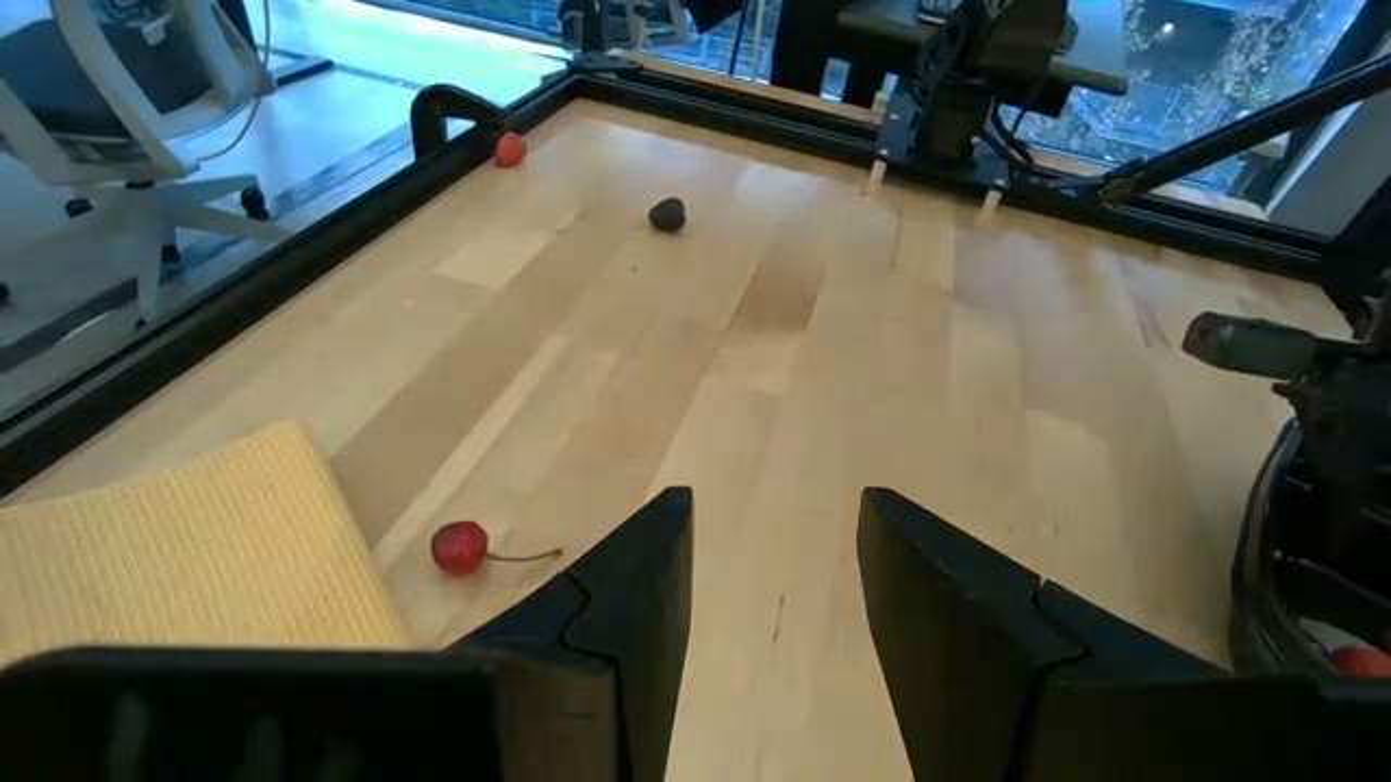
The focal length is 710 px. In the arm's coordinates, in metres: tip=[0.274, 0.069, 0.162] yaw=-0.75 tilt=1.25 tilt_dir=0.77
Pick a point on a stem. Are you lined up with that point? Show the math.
Stem: at (522, 559)
Where the gripper would land if it went straight down: below the picture
Gap right in the picture ≈ -0.062 m
Gap up in the picture ≈ 0.116 m
Picture right, in the arm's axes = (cos(yaw), sin(yaw)) = (cos(-0.75), sin(-0.75)) = (0.732, -0.682)
Picture up, in the arm's axes = (-sin(yaw), cos(yaw)) = (0.682, 0.732)
Move = gap right · picture right + gap up · picture up = -0.062 · (0.732, -0.682) + 0.116 · (0.682, 0.732) = (0.034, 0.127) m
Target = tip + move = (0.274, 0.069) + (0.034, 0.127) = (0.308, 0.196) m
Distance to move = √(0.034² + 0.127²) = 0.131 m
Lined up (within 0.02 m)? 0.131 ≥ 0.02, so no
